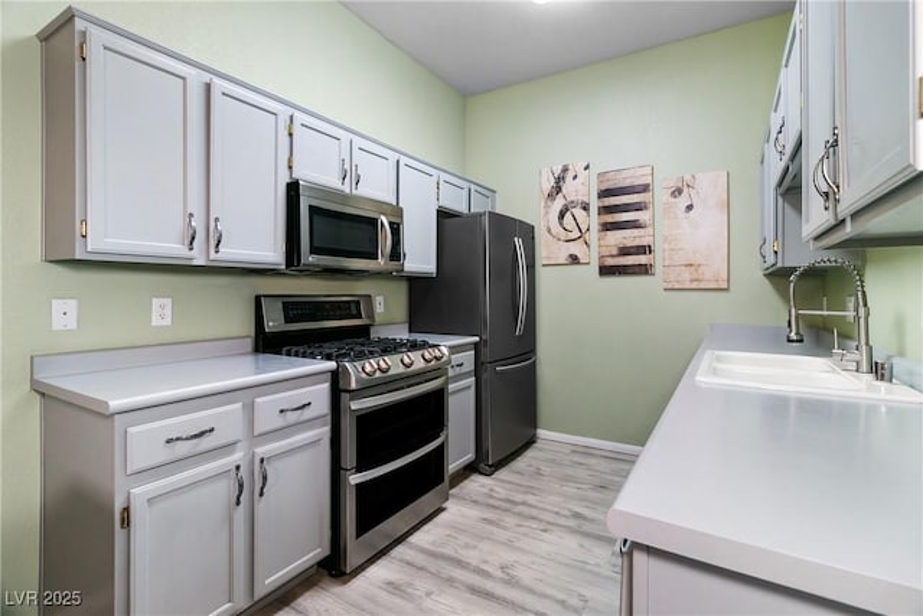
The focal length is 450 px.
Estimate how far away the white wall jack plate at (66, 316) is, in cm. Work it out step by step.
Opposite edges: (64, 298), (64, 330)
Physical size: about 11.8 cm
Size in the image = 330 - 298 = 32 px
Depth = focal length * physical size / size in the image = 450 * 11.8 / 32 = 165.9 cm
